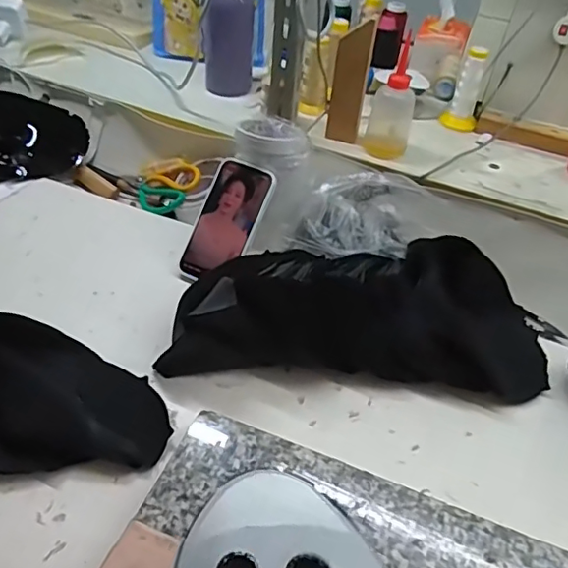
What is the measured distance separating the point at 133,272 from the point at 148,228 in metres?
0.077

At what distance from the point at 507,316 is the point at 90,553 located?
523 mm

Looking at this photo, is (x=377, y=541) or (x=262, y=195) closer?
(x=377, y=541)

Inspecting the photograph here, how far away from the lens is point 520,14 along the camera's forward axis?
0.854 meters

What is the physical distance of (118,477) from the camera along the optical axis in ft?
1.718

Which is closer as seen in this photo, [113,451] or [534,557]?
[534,557]

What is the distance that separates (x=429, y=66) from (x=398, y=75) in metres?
0.327

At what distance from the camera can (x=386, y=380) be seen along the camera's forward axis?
2.051ft

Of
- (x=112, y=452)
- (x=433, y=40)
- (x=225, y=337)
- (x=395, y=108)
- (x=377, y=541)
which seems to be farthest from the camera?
(x=433, y=40)

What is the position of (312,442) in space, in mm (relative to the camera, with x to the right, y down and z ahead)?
(28, 160, 564)

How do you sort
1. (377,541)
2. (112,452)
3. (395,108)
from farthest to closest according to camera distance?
(395,108) → (112,452) → (377,541)

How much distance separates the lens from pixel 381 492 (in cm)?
50.9

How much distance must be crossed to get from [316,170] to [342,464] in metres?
0.393

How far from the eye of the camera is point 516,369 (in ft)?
2.105

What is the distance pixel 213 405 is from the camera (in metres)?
0.595

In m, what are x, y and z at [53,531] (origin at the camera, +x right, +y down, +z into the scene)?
(-0.199, 0.213, 0.483)

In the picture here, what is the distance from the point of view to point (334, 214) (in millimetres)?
720

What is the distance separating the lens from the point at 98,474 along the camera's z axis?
0.524 metres

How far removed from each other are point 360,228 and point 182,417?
13.41 inches

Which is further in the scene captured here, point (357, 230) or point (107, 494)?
point (357, 230)

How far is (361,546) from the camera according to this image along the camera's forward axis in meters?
0.446

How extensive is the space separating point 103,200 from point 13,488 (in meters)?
0.455

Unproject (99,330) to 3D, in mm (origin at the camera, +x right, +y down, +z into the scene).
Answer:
(-215, 55, 655)
